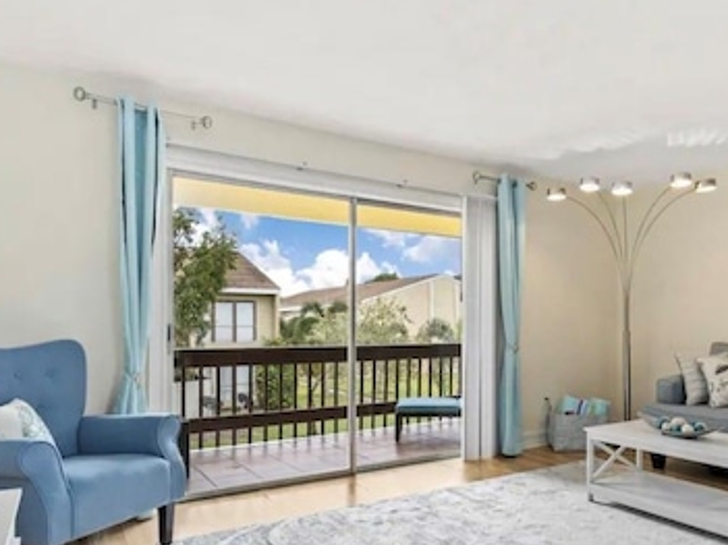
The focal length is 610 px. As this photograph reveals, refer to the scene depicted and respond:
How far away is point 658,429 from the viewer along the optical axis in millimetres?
3109

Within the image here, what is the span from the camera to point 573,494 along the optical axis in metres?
3.44

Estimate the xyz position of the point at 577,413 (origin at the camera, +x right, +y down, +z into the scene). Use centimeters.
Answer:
(174, 115, 471)

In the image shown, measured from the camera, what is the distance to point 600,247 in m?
5.40

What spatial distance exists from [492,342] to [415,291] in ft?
2.47

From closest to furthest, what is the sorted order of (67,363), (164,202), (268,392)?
(67,363) → (164,202) → (268,392)

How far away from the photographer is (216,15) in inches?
109

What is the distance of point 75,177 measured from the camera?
358cm

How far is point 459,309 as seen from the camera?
4.99 m

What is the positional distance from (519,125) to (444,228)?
4.24ft

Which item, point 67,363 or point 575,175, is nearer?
point 67,363

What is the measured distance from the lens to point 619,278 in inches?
214

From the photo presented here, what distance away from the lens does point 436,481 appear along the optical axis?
3960 mm

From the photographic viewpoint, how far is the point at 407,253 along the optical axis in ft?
15.9

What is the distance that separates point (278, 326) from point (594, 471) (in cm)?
234

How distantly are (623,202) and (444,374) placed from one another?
2.30m

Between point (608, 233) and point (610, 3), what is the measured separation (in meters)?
3.40

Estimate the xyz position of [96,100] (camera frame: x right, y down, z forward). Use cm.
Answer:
(-138, -90, 363)

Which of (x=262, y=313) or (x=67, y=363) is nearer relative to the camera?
(x=67, y=363)

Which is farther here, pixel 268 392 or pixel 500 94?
pixel 268 392

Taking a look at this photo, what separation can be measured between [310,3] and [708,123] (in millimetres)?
2535

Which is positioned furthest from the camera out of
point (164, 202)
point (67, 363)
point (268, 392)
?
point (268, 392)

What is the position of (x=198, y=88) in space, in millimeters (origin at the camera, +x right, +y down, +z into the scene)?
(-865, -995, 3616)
